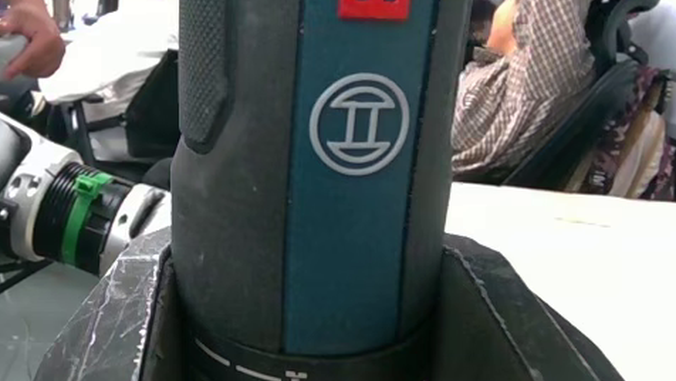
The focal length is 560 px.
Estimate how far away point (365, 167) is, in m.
0.064
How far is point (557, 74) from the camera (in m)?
0.928
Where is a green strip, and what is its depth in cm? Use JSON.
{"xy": [90, 184], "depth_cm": 29.0}
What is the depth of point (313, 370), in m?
0.071
